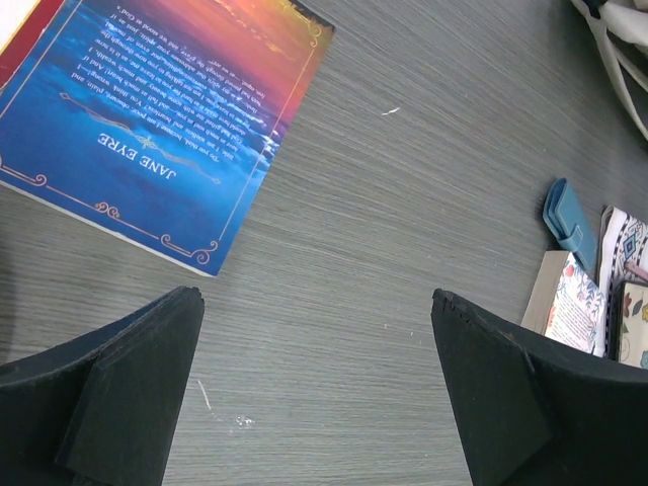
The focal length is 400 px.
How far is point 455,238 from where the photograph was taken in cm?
41.6

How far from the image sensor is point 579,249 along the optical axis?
1.601 ft

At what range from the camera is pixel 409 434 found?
15.03 inches

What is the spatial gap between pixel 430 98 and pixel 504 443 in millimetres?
369

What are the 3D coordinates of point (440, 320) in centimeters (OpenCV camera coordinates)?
(4.0, 2.6, 13.8)

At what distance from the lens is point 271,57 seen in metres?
0.278

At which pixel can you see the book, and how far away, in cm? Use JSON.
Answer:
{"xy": [153, 112], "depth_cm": 23.9}

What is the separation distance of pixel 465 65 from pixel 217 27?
0.925ft

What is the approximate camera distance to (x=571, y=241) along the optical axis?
1.576ft

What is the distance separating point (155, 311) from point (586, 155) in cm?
62.6

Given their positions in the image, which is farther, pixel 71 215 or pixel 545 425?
pixel 71 215

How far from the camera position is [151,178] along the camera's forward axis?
0.783 ft

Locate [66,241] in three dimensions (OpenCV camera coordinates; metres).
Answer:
(-0.158, -0.002, 0.240)

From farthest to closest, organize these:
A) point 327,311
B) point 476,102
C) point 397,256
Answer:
1. point 476,102
2. point 397,256
3. point 327,311

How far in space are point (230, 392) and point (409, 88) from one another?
31.5cm

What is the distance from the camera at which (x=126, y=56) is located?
0.233m

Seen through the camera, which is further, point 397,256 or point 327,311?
point 397,256

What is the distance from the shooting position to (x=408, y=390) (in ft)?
1.251
